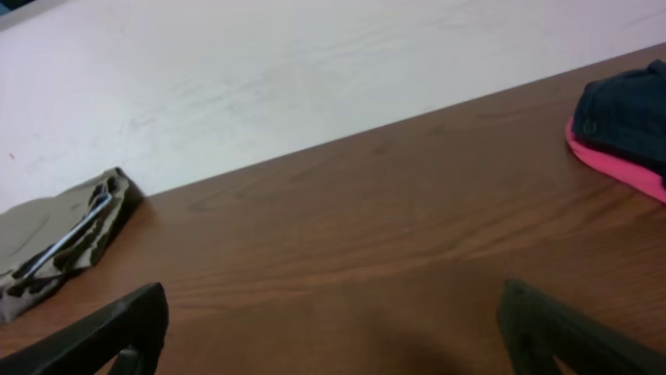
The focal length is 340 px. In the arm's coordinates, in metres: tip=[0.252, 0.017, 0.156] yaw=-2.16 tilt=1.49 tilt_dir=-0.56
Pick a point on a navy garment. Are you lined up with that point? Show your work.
Navy garment: pixel (620, 109)
Where the gripper would land if it went straight down: below the picture
Error right in the picture ≈ 0.235 m
Error up in the picture ≈ 0.226 m
Picture right, in the arm's axes = (cos(yaw), sin(yaw)) = (cos(-2.16), sin(-2.16)) = (-0.556, -0.831)
Picture up, in the arm's axes = (-sin(yaw), cos(yaw)) = (0.831, -0.556)
Move = error right · picture right + error up · picture up = 0.235 · (-0.556, -0.831) + 0.226 · (0.831, -0.556) = (0.057, -0.321) m
New position = tip + move = (0.252, 0.017) + (0.057, -0.321) = (0.309, -0.304) m
Distance to move = √(0.057² + (-0.321)²) = 0.326 m
Lined up (within 0.02 m)? 0.326 ≥ 0.02, so no
